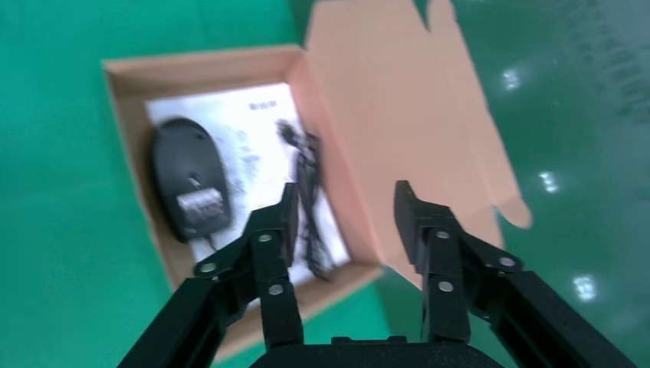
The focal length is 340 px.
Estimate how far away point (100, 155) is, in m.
0.274
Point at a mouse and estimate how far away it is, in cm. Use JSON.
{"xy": [189, 185], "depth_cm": 27.5}
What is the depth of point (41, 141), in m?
0.257
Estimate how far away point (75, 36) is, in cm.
28.4
